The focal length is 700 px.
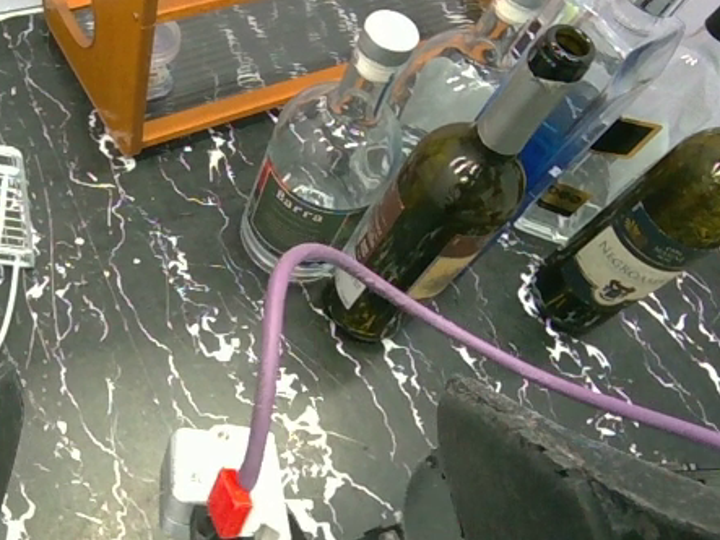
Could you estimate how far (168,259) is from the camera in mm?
559

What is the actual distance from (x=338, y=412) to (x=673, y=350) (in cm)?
33.6

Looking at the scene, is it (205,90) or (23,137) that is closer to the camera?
(23,137)

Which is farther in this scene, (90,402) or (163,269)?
(163,269)

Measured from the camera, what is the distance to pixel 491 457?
122 millimetres

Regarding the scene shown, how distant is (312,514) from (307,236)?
0.202 metres

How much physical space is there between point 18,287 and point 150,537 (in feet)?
0.697

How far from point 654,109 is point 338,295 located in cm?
27.0

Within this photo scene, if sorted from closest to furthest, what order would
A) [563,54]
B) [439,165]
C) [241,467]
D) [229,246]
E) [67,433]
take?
[241,467] < [563,54] < [439,165] < [67,433] < [229,246]

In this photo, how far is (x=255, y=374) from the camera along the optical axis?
21.20 inches

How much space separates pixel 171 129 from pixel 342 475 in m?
0.320

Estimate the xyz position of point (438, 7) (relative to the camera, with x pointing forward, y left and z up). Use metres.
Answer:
(0.833, -0.084, 0.297)

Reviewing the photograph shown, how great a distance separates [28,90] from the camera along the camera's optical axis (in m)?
0.593

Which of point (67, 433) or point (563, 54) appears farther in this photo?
point (67, 433)

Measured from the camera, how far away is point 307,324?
575 mm

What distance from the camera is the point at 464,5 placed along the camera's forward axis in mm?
848

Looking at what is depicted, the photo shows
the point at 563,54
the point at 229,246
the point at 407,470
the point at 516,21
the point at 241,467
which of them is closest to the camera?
the point at 241,467

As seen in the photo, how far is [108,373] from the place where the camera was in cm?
49.6

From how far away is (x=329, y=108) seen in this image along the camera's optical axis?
474mm

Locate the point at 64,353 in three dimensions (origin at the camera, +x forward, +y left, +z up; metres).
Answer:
(0.491, 0.219, -0.062)

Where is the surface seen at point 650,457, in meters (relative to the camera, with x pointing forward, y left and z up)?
(0.628, -0.238, -0.157)

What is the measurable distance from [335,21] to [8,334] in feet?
1.574

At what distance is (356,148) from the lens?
480 mm
